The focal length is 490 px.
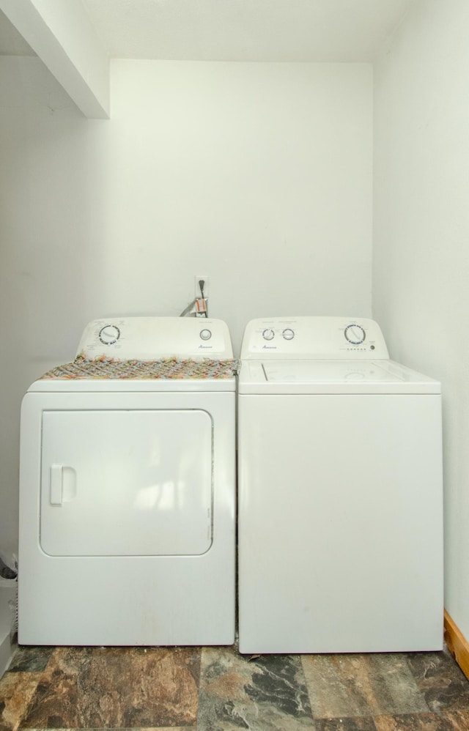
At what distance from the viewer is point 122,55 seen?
2.12 meters

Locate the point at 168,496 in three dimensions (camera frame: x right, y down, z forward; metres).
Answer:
(-0.20, 0.39, 1.45)

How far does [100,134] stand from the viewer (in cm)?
218

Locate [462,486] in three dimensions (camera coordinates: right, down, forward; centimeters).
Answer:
(67, 35, 142)

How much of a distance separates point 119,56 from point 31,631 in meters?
2.27

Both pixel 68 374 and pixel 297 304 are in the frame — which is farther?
pixel 297 304

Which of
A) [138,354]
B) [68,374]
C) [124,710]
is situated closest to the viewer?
[124,710]

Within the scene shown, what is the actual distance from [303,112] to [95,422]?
1.67 m

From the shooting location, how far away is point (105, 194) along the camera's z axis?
7.22 feet

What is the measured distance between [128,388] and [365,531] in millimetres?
815

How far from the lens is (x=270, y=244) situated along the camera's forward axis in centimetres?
223

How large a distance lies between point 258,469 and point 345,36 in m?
1.76

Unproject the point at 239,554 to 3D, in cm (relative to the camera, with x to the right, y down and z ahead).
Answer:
(2, 56, 144)

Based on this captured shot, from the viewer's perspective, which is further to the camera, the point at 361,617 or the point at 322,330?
the point at 322,330

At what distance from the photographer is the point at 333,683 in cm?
133

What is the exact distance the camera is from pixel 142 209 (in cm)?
221

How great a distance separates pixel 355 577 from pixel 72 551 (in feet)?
2.76

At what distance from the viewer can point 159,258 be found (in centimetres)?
223

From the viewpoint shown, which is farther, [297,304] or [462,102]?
[297,304]

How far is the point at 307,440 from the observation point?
55.6 inches

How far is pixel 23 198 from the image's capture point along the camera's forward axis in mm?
2189

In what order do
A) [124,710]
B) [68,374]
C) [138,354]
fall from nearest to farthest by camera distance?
[124,710] → [68,374] → [138,354]

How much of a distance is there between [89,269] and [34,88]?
32.4 inches
